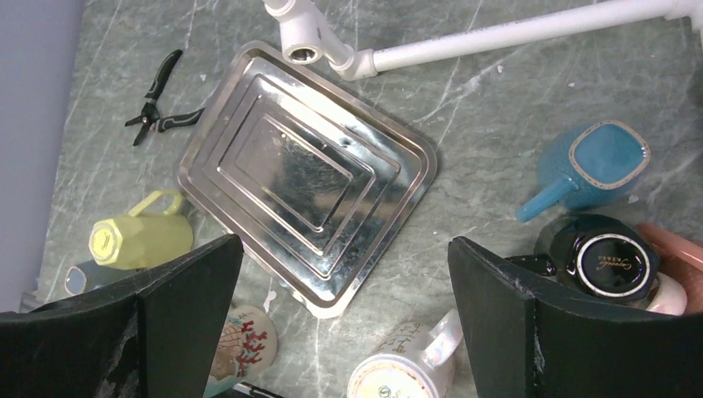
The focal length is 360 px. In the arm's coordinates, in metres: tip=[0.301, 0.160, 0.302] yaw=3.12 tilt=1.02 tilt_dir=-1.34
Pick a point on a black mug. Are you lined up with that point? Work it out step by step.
Black mug: at (613, 264)
Where the gripper would land if it went straight down: (447, 236)
Error right in the image ≈ 0.138 m
Error up in the image ≈ -0.019 m
Image right, in the arm's axes = (cos(yaw), sin(yaw)) = (cos(3.12), sin(3.12)) = (-1.000, 0.022)
Image up, in the arm's axes = (-sin(yaw), cos(yaw)) = (-0.022, -1.000)
Move = error right × image right + error up × image up = 0.138 × (-1.000, 0.022) + (-0.019) × (-0.022, -1.000) = (-0.138, 0.022) m
Target = tip + move = (0.301, 0.160) + (-0.138, 0.022) = (0.163, 0.182) m
Length of the move = √((-0.138)² + 0.022²) = 0.140 m
Lined up (within 0.02 m)? 0.140 ≥ 0.02, so no
